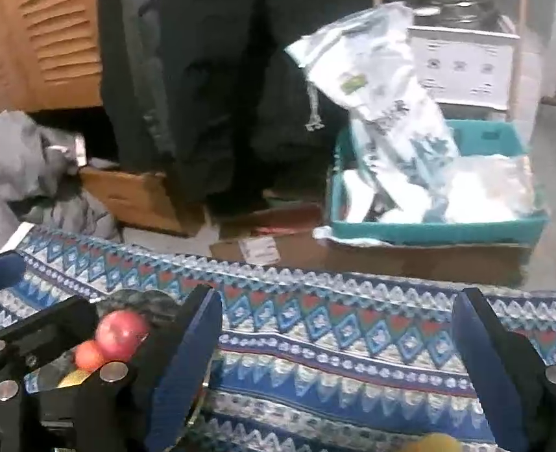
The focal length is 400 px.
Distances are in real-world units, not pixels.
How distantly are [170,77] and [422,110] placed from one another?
1.433 feet

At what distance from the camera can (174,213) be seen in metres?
1.03

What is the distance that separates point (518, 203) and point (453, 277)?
0.560ft

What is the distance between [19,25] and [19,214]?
1.557 ft

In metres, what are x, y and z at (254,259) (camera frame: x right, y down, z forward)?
(-0.051, 0.071, 0.864)

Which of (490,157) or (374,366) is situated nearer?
(374,366)

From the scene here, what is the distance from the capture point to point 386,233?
581 mm

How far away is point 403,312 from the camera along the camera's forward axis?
0.44 meters

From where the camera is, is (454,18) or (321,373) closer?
(321,373)

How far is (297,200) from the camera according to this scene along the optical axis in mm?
969

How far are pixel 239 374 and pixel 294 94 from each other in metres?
0.46

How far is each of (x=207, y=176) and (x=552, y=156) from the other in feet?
3.76

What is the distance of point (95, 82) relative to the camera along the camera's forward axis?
81.0 cm

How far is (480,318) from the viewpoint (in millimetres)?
89

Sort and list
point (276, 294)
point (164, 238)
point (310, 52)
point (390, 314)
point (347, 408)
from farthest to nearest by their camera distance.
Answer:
point (164, 238) → point (310, 52) → point (276, 294) → point (390, 314) → point (347, 408)

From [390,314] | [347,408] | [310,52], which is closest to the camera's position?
[347,408]

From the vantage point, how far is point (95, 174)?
105.1 cm

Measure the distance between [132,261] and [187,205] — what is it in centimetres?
51.1

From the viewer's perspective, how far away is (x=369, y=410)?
378 mm

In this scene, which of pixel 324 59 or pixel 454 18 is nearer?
pixel 324 59

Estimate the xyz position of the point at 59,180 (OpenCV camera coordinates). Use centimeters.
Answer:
(-59.2, -10.8, 95.8)

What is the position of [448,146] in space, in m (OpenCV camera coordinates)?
(0.306, -0.143, 0.666)

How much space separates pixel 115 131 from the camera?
2.539ft
